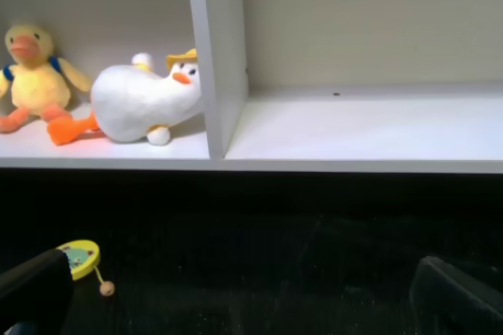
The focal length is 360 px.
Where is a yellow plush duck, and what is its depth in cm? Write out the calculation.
Pixel: (41, 95)
Edge pixels: (17, 25), (45, 120)
Size in pixels = sqrt((45 - 17)**2 + (120 - 25)**2) = 99 px
Actual size ~ 11.3 cm
Distance from the camera = focal length * actual size / size in pixels = 360 * 11.3 / 99 = 41.1 cm
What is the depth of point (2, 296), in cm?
7.2
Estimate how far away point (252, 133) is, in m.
0.360
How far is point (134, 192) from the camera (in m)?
0.449
